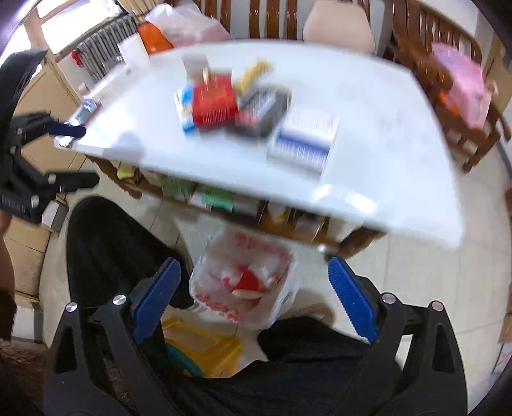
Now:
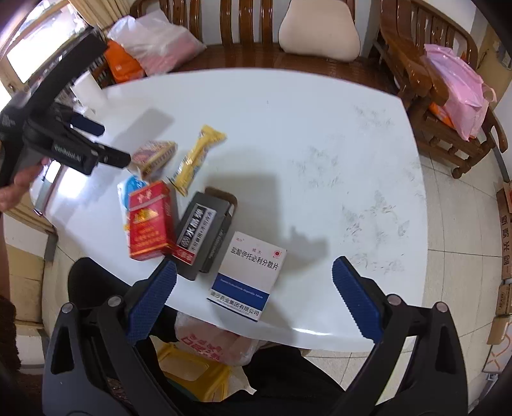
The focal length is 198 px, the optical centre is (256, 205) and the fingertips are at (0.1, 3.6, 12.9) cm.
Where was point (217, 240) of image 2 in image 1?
[277, 113]
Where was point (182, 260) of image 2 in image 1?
[247, 125]
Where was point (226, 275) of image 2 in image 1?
[287, 134]
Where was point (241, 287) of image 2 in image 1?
[303, 142]
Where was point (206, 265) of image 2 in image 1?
[267, 130]
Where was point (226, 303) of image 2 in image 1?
[288, 157]
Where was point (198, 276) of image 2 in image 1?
[259, 138]
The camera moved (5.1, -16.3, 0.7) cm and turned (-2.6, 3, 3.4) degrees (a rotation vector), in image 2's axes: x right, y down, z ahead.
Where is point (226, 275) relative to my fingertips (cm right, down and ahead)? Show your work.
Same point in image 1: (287, 134)
Lens distortion: small
Corrected for the turn = (287, 134) rotated by (2.6, -3, -3.4) degrees = (272, 123)
Parallax in y = 123 - 275 = -152 px
Pixels from centre = 123 - 205 = -82 px
Depth = (focal length · move down - pixels from centre · move ahead) / parallax = (198 · (-16.3) - (-82) · 0.7) / (-152) = (-3227.4 - (-57.4)) / (-152) = -3170 / (-152) = 20.9 cm
Right of the camera ≈ -3.4 cm
Down from the camera ≈ 7.7 cm
From the fingertips = (right, down, depth) - fingertips = (-3.4, 7.7, 20.9) - (0.1, 3.6, 12.9) = (-3.5, 4.1, 8.0) cm
Would closing now pinch that exact spot? no
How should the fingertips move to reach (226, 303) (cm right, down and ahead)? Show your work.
Same point in image 1: (288, 157)
Lens distortion: too large to triangulate
Depth ≈ 18.7 cm
Right of the camera ≈ -3.2 cm
Down from the camera ≈ 10.3 cm
From the fingertips = (right, down, depth) - fingertips = (-3.2, 10.3, 18.7) - (0.1, 3.6, 12.9) = (-3.3, 6.7, 5.8) cm
Would closing now pinch that exact spot? no
